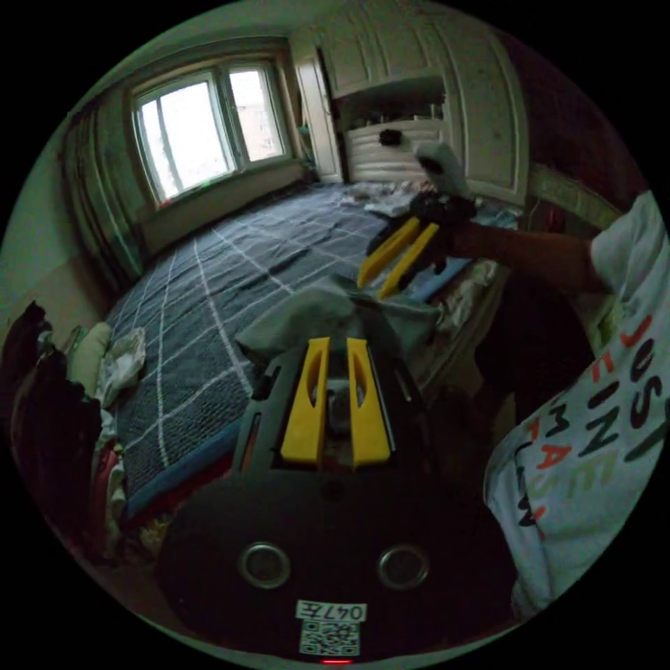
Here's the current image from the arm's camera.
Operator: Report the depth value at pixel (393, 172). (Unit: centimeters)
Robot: About 126.5 cm.
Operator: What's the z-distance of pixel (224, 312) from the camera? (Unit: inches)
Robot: About 19.2 in.
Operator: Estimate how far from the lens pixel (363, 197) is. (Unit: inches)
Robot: About 42.0 in.
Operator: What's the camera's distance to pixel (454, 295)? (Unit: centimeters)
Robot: About 43.3 cm.
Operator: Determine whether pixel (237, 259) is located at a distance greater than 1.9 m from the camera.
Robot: No.
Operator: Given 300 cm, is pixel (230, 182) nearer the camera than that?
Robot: Yes.
